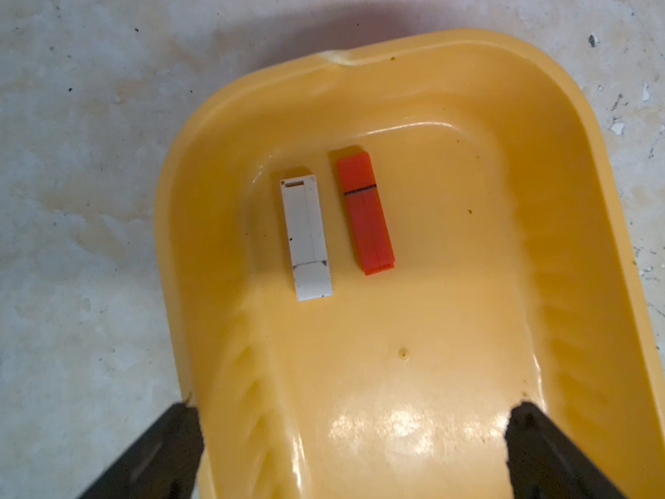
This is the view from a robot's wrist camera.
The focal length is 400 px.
Operator: left or right for the white stick at 305,236
Robot: Left.
Operator: What's the camera's distance to the orange stick at 366,212? Roughly is fine.
Robot: 20 cm.
